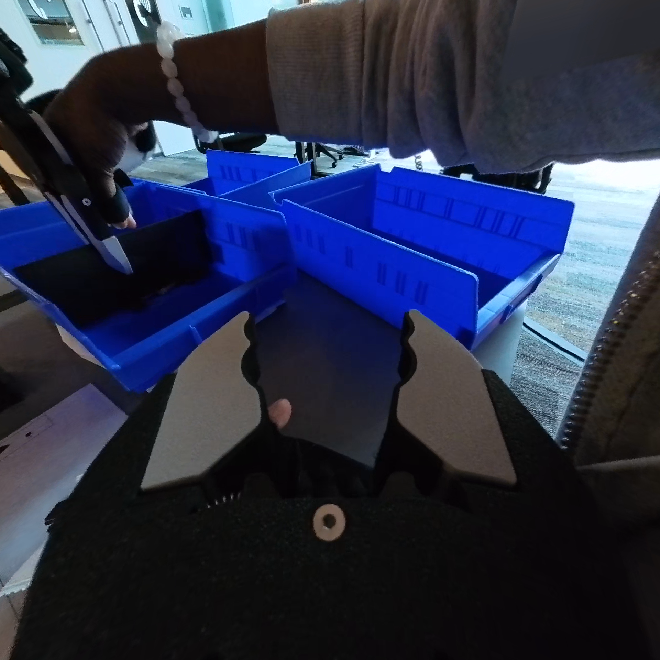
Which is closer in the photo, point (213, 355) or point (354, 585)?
point (354, 585)

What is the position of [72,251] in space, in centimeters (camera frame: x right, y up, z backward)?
(-25.0, 7.7, -26.9)

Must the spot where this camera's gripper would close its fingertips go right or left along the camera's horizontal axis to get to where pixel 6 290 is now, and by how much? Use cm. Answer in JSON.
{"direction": "left", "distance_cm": 46.2}

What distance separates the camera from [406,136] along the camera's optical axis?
8.05 inches

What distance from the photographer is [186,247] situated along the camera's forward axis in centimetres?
36.2

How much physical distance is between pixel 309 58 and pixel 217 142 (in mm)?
2480

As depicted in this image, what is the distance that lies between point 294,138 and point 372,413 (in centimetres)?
23.4

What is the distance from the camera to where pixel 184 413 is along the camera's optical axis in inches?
2.99

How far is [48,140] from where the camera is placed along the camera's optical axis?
212mm

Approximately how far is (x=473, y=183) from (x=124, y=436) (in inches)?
16.87

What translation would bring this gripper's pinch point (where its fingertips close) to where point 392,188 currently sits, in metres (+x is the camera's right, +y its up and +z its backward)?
(0.098, 0.214, -0.291)

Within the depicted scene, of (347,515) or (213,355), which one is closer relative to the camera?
(347,515)

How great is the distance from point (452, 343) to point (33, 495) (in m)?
0.29

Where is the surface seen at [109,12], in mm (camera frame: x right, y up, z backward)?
(-2615, 3767, -3289)

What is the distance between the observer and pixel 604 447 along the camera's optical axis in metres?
0.15

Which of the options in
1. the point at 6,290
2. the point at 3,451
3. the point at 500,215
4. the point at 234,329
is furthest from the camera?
the point at 6,290

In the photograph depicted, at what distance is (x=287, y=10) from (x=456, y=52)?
4.42 inches

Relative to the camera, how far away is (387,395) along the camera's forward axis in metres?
0.24

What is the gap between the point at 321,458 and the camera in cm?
19.3

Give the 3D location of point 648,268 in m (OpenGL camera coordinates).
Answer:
(0.166, 0.032, -0.144)

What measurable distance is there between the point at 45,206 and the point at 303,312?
1.117ft

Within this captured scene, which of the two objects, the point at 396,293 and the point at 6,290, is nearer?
the point at 396,293

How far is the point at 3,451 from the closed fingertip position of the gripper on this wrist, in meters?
0.29

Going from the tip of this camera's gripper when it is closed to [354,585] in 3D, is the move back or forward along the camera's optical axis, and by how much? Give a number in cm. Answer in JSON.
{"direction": "back", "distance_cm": 10.2}

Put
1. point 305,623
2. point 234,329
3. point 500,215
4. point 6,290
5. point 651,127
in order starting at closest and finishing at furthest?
point 305,623 → point 234,329 → point 651,127 → point 500,215 → point 6,290

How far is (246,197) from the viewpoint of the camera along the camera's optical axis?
392mm

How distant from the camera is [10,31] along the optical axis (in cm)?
278.4
